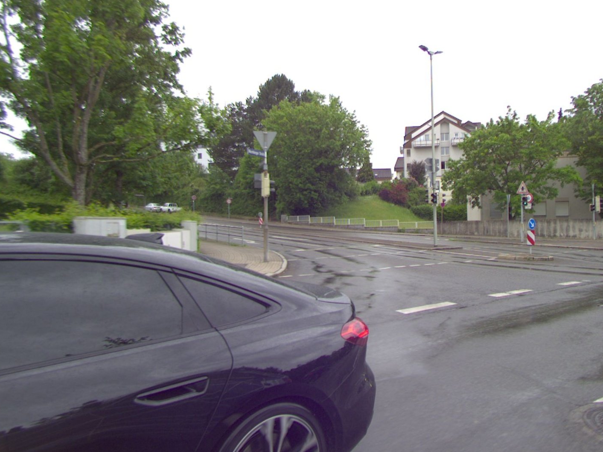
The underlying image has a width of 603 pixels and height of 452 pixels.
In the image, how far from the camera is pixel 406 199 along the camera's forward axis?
213 ft

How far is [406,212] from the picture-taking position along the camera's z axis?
60131 mm

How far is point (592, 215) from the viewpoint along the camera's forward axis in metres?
41.6

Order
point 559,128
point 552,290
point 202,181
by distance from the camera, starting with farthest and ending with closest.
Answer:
point 202,181 > point 559,128 > point 552,290

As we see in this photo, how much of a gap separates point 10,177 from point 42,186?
7.55 ft

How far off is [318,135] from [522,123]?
2172cm

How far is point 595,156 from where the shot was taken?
1368 inches

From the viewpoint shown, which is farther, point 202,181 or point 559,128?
point 202,181

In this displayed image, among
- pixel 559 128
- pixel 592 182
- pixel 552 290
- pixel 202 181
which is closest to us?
pixel 552 290

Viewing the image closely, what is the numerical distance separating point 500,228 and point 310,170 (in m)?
21.1

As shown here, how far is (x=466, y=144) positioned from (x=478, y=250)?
22664mm

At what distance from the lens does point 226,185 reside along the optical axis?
6460 centimetres

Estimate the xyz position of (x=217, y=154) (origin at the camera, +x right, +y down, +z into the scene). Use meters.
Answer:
(-13.36, -11.16, 69.53)

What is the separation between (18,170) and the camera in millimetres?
29229

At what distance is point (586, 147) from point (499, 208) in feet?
32.9

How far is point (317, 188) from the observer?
49.7 meters

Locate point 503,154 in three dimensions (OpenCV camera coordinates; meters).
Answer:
(18.36, -6.26, 36.97)

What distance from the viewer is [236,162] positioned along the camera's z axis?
71.7 metres

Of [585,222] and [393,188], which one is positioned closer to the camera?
[585,222]

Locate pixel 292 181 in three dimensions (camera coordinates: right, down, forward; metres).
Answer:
(-1.00, -5.11, 50.24)

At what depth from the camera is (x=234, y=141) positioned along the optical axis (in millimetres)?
69384

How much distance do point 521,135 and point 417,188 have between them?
31874mm

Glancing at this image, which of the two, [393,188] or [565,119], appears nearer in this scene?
[565,119]
